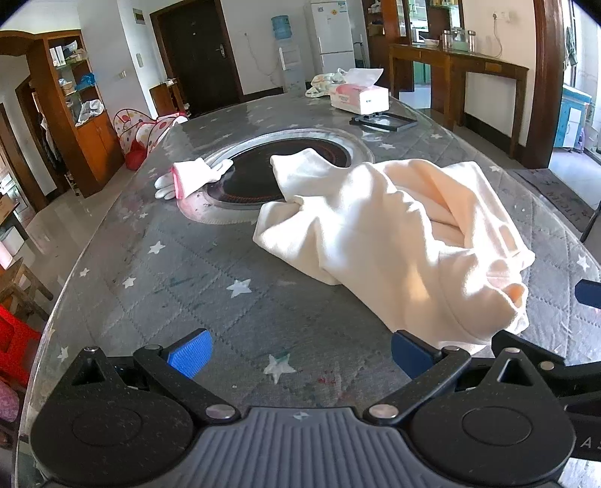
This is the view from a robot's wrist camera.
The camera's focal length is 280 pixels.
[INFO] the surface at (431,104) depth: 99.1 in.
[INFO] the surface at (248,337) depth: 8.4 in.
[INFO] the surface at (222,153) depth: 20.2 in.
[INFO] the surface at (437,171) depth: 10.3 in.
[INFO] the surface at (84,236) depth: 74.3 in.
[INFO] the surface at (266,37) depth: 120.4 in.
